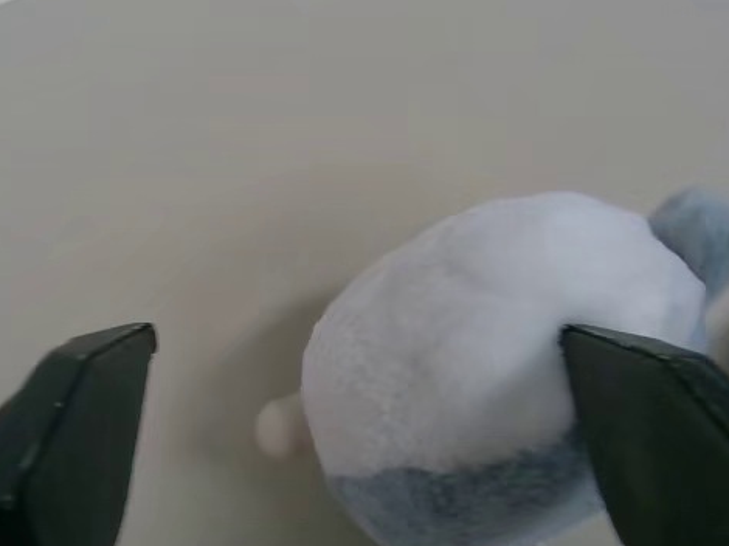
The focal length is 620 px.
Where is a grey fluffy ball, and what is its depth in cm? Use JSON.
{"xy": [495, 369], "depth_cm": 9.6}
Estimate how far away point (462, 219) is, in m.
0.12
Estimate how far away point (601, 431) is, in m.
0.09
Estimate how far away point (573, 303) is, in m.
0.10
